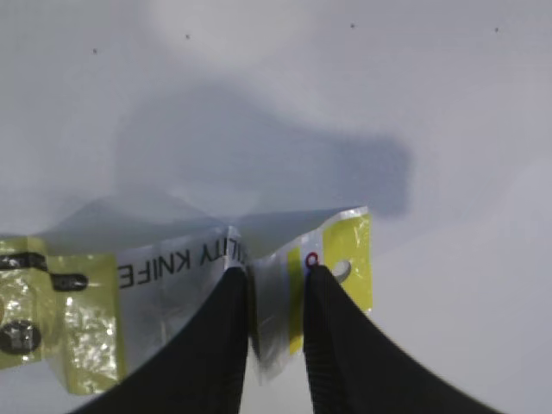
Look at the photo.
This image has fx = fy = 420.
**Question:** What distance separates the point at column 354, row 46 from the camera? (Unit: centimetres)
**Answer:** 11.3 cm

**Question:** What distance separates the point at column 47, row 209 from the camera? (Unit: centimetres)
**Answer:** 10.9 cm

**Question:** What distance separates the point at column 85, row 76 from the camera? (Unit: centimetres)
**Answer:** 10.2 cm

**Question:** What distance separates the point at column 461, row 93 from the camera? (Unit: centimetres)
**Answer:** 12.3 cm

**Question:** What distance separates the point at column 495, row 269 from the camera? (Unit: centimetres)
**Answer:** 14.6 cm

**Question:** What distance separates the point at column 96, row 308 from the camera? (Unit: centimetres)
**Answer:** 10.2 cm

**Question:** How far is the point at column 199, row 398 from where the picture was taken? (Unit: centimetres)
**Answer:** 6.2 cm

